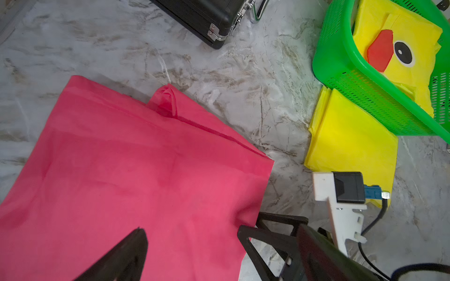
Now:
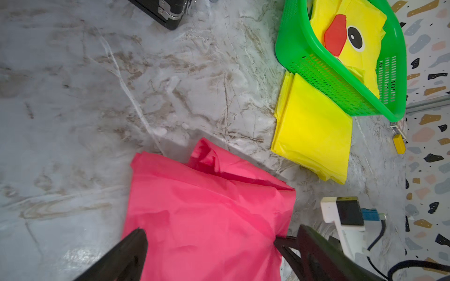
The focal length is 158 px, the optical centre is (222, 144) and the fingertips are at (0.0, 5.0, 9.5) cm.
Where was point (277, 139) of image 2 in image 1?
[311, 154]
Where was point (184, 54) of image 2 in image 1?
[225, 70]
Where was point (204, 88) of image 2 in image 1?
[241, 101]
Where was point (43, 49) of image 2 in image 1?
[117, 67]
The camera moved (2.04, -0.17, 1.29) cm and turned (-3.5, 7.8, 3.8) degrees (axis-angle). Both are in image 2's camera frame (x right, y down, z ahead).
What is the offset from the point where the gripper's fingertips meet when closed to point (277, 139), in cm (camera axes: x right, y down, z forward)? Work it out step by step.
Match in image 1: (311, 154)
Lens distortion: small
Without the rotation = (311, 154) rotated by (3.5, -7.8, -3.8) degrees = (285, 139)
Shift in x = 285 - 277 = 8 px, too small to triangulate
Depth by eye ≈ 30.2 cm
Right of the camera ≈ 10.4 cm
Down from the camera ≈ -0.8 cm
Offset = (right, down, depth) - fingertips = (10.4, -0.8, 30.2) - (0.0, 5.0, 9.5) = (10.4, -5.8, 20.7) cm
Between the fingers? no
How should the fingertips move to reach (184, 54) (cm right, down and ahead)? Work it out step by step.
Match in image 1: (225, 70)
Lens distortion: small
Without the rotation = (225, 70) rotated by (3.5, -7.8, -3.8) degrees = (198, 58)
Shift in x = 198 - 184 = 14 px
Pixels from centre = 198 - 222 = -24 px
Depth = (focal length * move right - pixels from centre * move ahead) / shift = (158 * 2.04 - (-24) * 1.29) / 14 = (322.32 - (-30.96)) / 14 = 353.28 / 14 = 25.2 cm
Right of the camera ≈ -6.2 cm
Down from the camera ≈ -13.5 cm
Offset = (right, down, depth) - fingertips = (-6.2, -13.5, 25.2) - (0.0, 5.0, 9.5) = (-6.2, -18.5, 15.7) cm
Between the fingers? no
